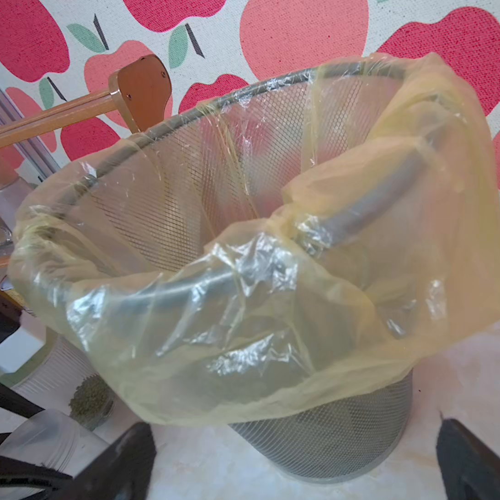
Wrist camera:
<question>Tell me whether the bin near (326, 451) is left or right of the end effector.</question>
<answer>right</answer>
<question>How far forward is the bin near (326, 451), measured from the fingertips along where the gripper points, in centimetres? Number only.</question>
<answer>8.9</answer>
